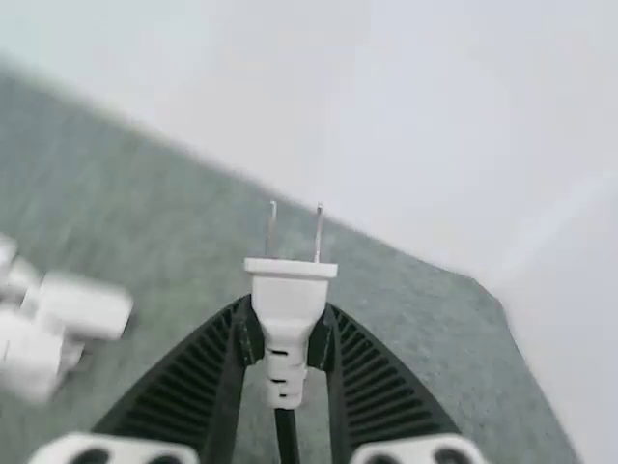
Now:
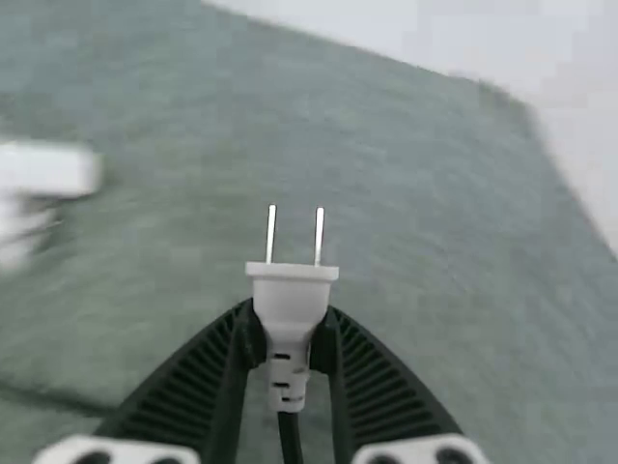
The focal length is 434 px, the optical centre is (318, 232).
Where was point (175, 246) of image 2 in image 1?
hidden
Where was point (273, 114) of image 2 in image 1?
hidden
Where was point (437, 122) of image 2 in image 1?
[421, 307]
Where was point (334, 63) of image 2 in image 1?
[337, 246]
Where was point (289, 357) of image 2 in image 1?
moved
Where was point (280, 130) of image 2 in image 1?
hidden
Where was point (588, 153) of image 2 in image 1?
[555, 351]
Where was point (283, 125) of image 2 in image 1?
hidden
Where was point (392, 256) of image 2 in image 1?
hidden
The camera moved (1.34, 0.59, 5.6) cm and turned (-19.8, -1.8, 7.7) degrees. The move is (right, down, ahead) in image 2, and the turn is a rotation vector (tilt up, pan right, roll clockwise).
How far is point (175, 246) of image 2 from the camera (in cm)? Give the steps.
Same point in image 1: hidden, so can't triangulate
Estimated depth ≈ 25.0 cm
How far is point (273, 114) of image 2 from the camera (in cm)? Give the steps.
Same point in image 1: hidden, so can't triangulate
Estimated depth ≈ 35.5 cm
